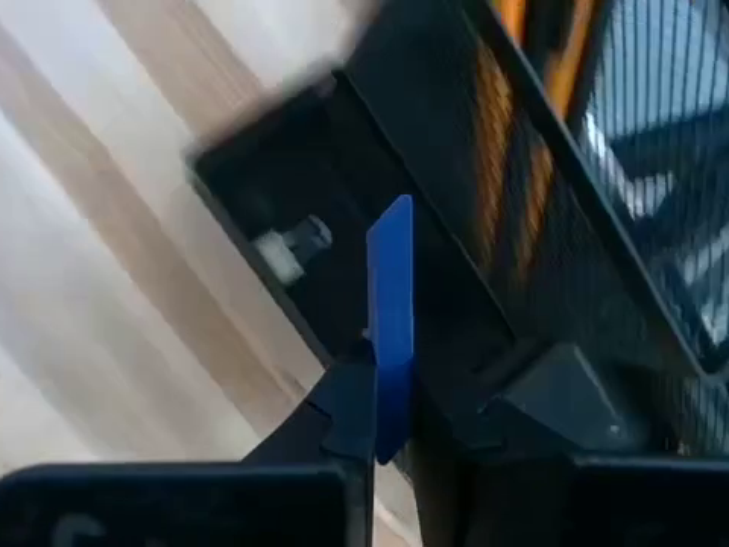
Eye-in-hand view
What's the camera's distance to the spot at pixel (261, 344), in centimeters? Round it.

17 centimeters

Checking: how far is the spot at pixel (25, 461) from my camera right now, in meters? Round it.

0.15 meters

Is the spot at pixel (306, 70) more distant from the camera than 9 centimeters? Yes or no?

yes

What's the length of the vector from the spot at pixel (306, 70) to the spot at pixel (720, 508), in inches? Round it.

7 inches

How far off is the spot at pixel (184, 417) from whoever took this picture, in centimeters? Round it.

16 centimeters

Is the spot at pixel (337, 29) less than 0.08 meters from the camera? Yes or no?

no

